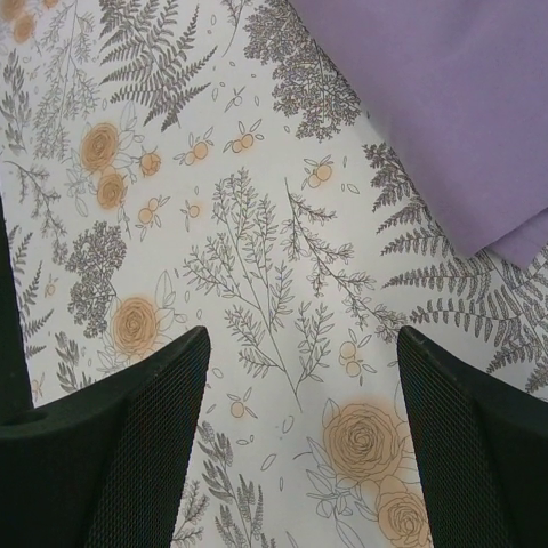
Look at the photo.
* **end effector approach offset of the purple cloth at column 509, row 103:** 0.115 meters
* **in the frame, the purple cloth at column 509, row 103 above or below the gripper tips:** above
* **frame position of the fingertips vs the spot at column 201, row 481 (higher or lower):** higher
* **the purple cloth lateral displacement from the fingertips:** 0.095 meters to the right
